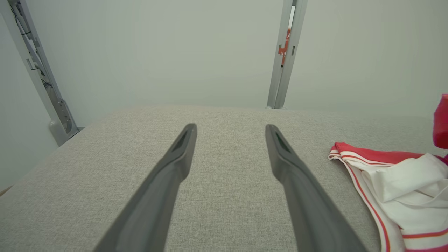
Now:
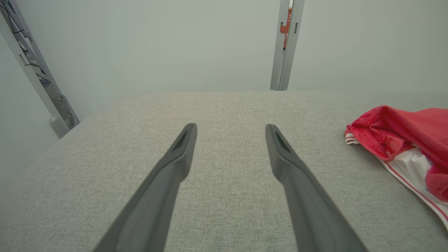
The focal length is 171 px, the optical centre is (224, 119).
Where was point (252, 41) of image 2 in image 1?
[252, 60]
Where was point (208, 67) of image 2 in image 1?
[208, 81]
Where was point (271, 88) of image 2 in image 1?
[267, 105]
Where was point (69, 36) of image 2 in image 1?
[76, 43]
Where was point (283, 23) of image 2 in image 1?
[282, 46]
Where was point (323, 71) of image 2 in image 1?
[318, 92]
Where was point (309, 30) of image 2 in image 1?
[305, 53]
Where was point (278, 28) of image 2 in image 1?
[277, 49]
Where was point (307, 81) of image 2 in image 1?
[302, 100]
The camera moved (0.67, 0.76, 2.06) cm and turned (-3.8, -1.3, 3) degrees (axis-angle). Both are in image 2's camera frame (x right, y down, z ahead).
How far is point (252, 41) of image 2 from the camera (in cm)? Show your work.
Match in image 1: (252, 60)
Lens distortion: small
Corrected for the turn = (252, 60) rotated by (3.8, 1.3, -3) degrees = (253, 45)
Disparity in y = 45 - 41 = 4 px, too small to triangulate
Depth ≈ 64.1 cm
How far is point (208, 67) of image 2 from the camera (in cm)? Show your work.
Match in image 1: (208, 81)
Lens distortion: small
Corrected for the turn = (208, 81) rotated by (3.8, 1.3, -3) degrees = (209, 70)
Disparity in y = 70 - 67 = 3 px, too small to triangulate
Depth ≈ 70.1 cm
